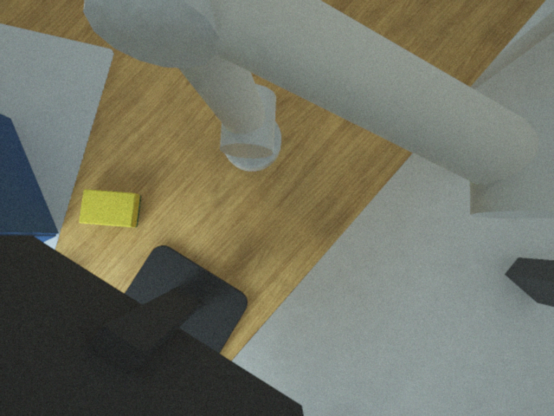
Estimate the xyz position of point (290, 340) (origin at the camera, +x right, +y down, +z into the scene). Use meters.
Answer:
(0.060, 0.589, 1.374)

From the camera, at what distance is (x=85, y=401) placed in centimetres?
26.5

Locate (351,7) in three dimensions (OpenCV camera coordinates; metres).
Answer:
(0.162, -0.440, 0.676)

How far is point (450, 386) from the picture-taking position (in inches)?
53.78

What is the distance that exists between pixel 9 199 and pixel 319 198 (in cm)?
56.1

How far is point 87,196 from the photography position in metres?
0.60

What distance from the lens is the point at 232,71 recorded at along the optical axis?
32.6 cm

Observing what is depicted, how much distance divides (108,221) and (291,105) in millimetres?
435

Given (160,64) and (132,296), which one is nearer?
(160,64)

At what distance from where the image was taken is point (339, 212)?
0.63 m

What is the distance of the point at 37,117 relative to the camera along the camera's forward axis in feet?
2.10

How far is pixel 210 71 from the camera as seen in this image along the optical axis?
306 millimetres

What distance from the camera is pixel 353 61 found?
0.23 meters

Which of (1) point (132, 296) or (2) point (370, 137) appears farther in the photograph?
(2) point (370, 137)

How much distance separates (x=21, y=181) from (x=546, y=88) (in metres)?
1.30

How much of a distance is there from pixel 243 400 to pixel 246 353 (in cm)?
103.7

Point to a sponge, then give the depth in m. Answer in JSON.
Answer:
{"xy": [110, 208], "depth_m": 0.597}

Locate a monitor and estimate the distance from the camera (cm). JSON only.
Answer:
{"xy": [106, 367], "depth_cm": 31.9}

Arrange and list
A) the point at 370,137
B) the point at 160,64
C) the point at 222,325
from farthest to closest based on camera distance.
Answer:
the point at 370,137
the point at 222,325
the point at 160,64
